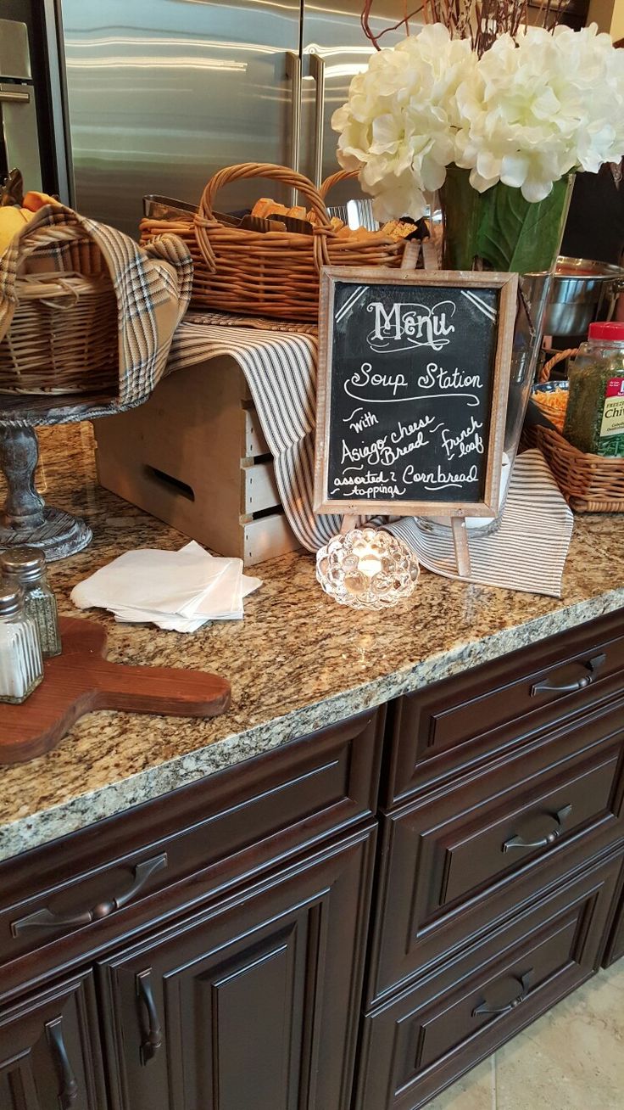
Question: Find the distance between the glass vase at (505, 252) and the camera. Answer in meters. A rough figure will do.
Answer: 1.26 m

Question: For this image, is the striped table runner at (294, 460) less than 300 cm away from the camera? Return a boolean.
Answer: true

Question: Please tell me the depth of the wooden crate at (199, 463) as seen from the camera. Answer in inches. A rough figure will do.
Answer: 52 in

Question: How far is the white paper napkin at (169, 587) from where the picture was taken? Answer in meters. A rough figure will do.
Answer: 1.19 m

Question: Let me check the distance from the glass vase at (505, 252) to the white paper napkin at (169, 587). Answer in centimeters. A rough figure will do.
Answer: 55 cm

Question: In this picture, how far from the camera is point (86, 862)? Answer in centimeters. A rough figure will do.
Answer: 99 cm

